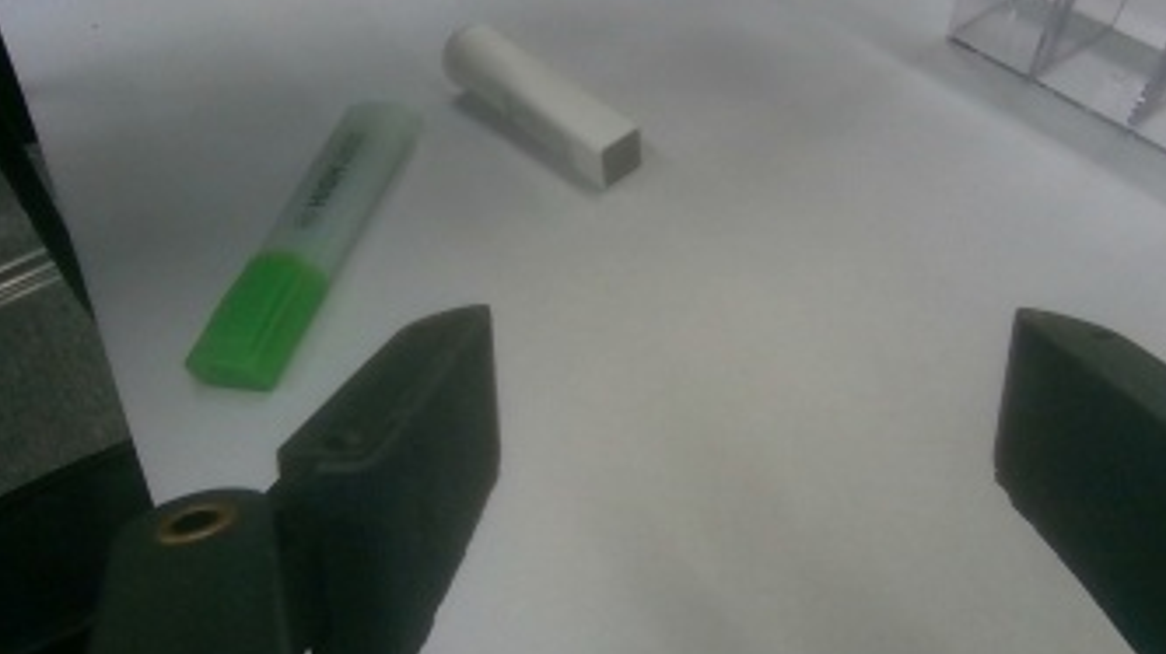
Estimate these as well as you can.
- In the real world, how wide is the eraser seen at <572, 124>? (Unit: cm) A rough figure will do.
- About 2cm
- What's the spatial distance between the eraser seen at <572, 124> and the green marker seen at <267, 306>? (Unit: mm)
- About 110mm
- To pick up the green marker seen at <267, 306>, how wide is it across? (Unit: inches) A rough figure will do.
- About 1in
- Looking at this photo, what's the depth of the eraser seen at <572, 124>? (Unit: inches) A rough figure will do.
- About 10in
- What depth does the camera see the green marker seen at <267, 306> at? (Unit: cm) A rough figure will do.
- About 22cm
